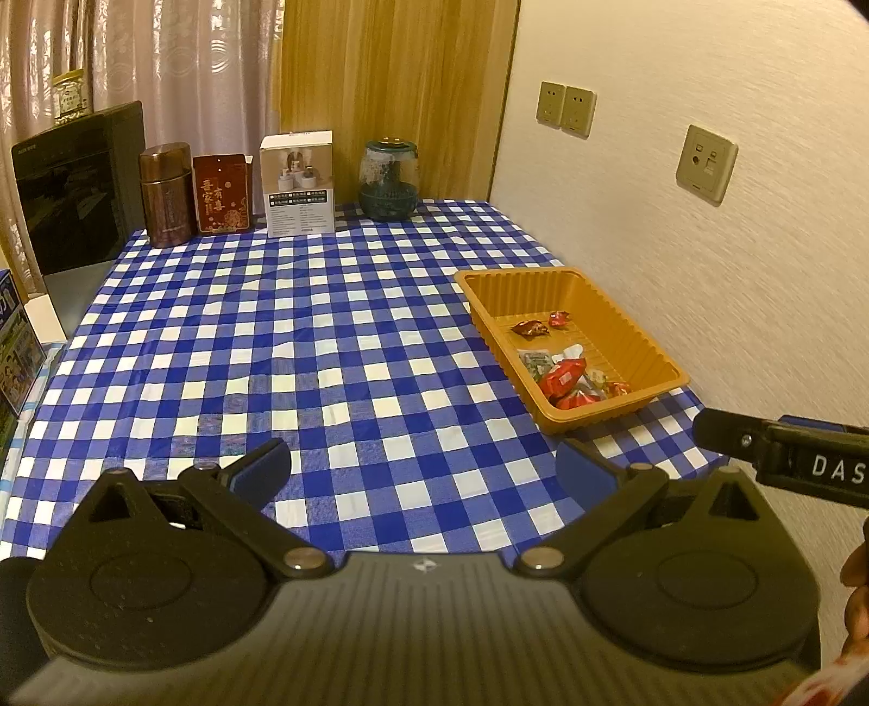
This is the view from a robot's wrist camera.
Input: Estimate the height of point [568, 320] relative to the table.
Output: 0.00 m
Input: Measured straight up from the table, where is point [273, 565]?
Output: 0.26 m
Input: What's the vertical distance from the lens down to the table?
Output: 0.33 m
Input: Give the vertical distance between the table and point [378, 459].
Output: 0.00 m
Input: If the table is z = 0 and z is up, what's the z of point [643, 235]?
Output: 0.14 m
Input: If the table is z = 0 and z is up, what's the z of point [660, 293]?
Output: 0.08 m
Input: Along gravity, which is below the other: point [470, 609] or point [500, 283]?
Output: point [500, 283]
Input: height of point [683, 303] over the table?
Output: 0.10 m
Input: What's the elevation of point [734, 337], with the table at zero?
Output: 0.11 m
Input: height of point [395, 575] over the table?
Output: 0.26 m
